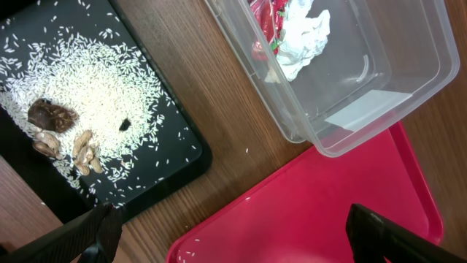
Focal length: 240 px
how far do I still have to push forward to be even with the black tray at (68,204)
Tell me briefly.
15.3 centimeters.
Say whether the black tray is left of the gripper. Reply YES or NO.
YES.
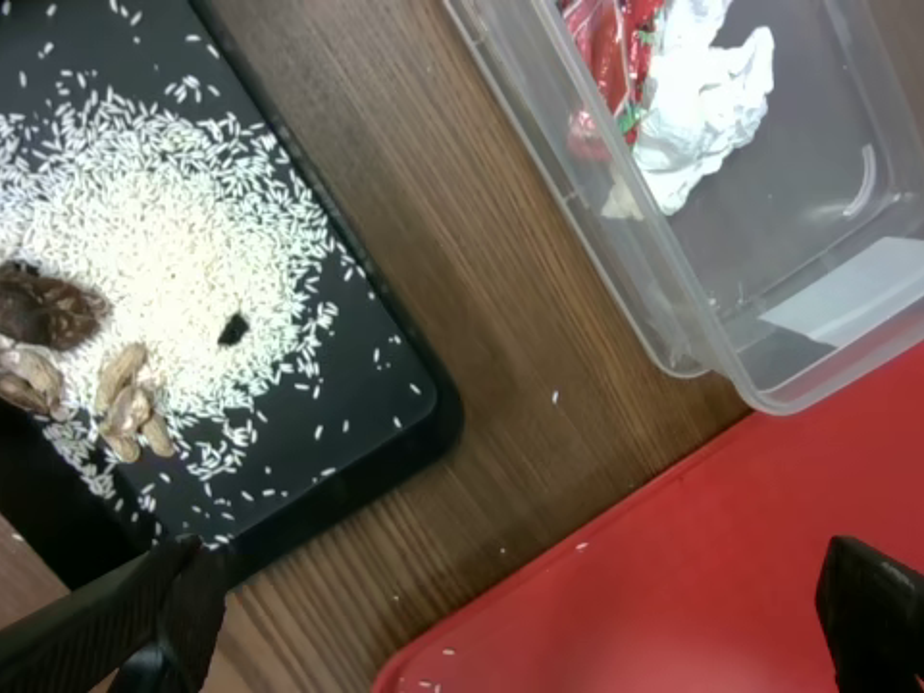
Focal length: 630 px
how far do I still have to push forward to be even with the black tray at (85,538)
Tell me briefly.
15.3 centimeters.
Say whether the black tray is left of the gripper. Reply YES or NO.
YES.
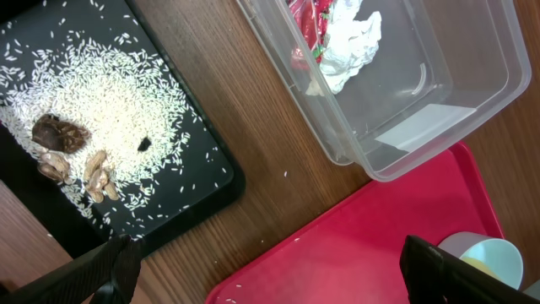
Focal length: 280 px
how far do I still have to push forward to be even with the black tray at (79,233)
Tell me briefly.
15.4 centimeters.
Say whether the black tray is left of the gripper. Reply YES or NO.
YES.
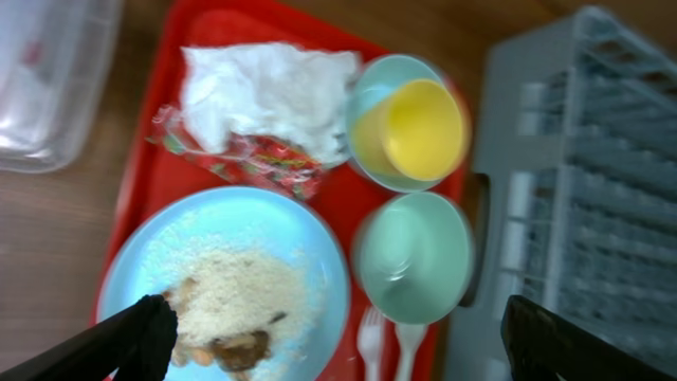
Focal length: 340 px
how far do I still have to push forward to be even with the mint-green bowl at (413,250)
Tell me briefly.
22.2 centimeters.
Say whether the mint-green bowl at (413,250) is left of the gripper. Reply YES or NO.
NO.
